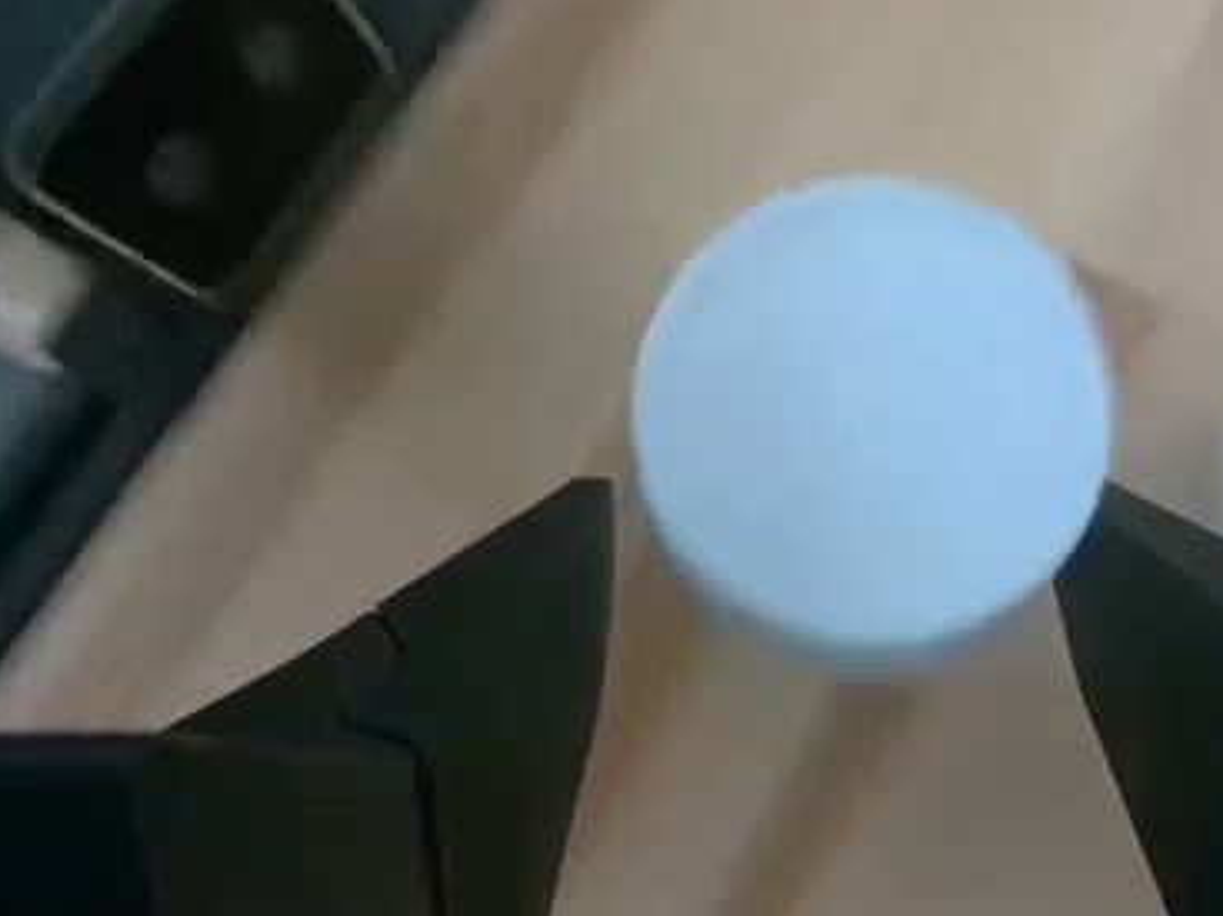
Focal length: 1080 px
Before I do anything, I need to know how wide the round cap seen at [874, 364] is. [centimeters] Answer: approx. 3.8 centimeters
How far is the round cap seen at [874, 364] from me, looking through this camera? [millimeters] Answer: approx. 89 millimeters
